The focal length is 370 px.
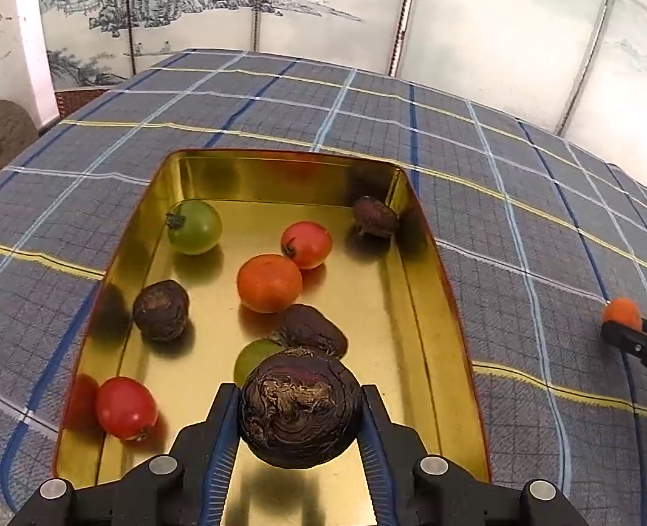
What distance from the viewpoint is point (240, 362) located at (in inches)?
6.58

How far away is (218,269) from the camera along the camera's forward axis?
0.790ft

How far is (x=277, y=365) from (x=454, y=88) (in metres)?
0.980

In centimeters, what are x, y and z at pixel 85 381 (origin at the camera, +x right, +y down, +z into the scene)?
(-10.6, 5.1, 13.6)

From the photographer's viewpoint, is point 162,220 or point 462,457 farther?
point 162,220

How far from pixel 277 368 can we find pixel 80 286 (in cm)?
18.6

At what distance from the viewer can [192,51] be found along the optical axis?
0.616 meters

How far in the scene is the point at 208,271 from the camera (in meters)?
0.238

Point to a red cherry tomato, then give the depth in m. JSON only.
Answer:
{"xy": [126, 409], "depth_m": 0.140}

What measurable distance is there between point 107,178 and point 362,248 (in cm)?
24.1

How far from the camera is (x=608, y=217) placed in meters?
0.408

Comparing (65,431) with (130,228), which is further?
(130,228)

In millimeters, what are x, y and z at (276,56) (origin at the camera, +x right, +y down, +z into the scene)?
(-79, -386, 615)

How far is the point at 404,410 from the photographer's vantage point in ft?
0.621

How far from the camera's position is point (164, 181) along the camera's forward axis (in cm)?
23.8

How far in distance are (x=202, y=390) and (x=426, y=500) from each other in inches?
5.74

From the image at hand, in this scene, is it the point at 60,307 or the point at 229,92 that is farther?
the point at 229,92

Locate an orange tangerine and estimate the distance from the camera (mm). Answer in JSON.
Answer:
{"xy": [269, 282], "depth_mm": 202}

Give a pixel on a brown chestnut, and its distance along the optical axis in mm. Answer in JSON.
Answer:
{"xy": [313, 331], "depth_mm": 180}

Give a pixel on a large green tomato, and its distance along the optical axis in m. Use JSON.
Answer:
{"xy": [195, 226], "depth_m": 0.226}

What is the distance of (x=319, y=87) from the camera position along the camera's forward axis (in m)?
0.509
